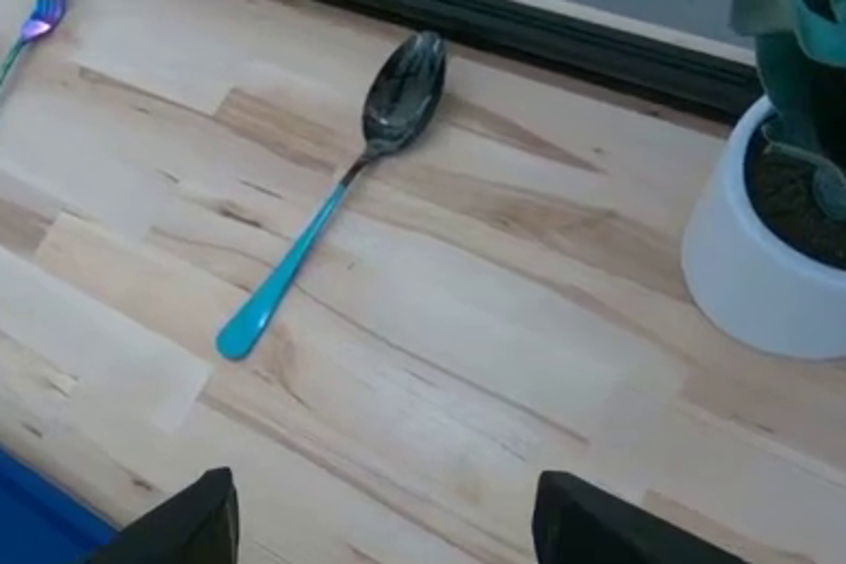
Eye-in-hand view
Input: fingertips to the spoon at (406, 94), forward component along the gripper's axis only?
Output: 12.5 inches
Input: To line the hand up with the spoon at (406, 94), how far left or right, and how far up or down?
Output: 1.2 inches to the right and 2.8 inches up
